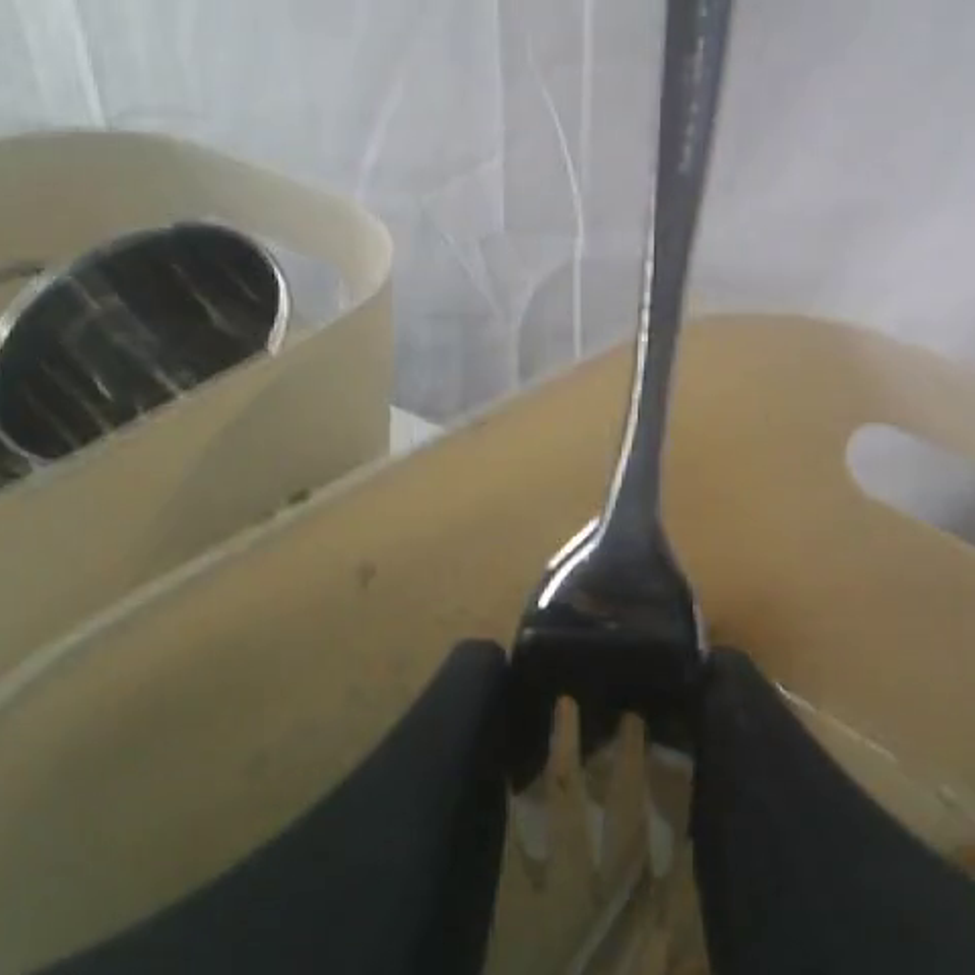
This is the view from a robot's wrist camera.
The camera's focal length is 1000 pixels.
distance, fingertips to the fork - 14 mm
